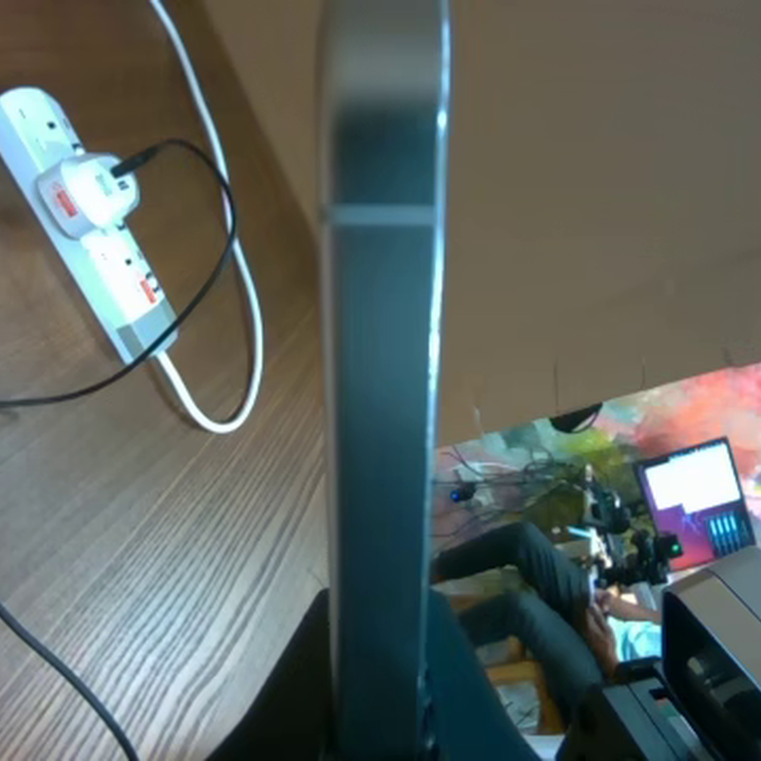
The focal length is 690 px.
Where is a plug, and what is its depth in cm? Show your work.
Pixel: (89, 197)
Opposite edges: (49, 209), (126, 175)
Size in the image = √((126 − 49)² + (209 − 175)²) = 84 px
Actual size ≈ 5.8 cm
Depth = focal length × actual size ÷ size in the image = 690 × 5.8 ÷ 84 = 47.6 cm
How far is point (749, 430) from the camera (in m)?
2.392
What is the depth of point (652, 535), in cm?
192.5
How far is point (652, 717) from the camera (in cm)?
17.6
